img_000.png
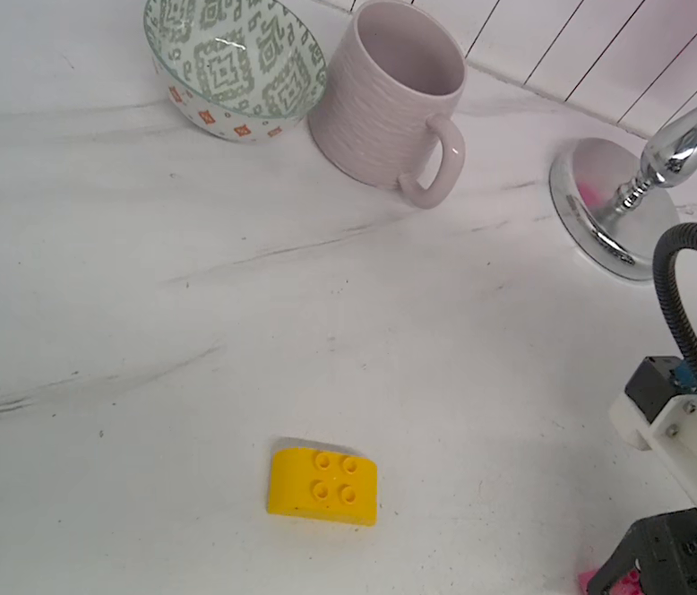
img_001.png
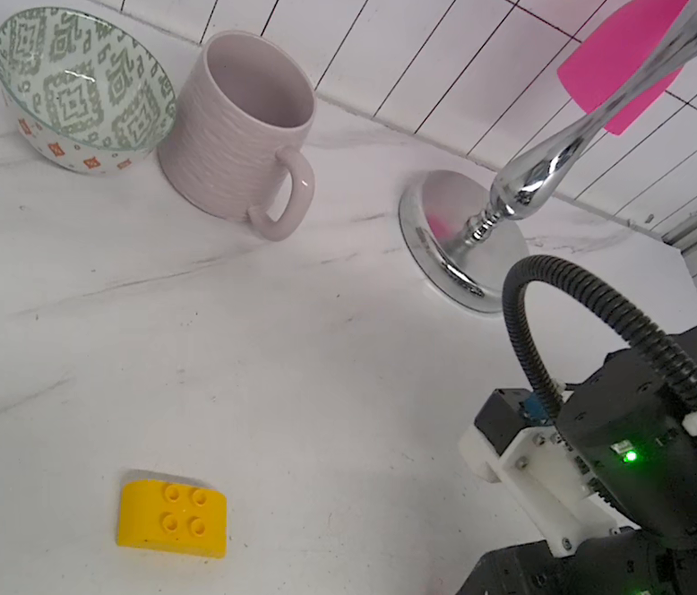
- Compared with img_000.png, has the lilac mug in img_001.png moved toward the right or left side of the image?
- Left
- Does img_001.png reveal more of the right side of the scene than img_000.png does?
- Yes
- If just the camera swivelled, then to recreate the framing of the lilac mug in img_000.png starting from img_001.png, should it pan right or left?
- Left
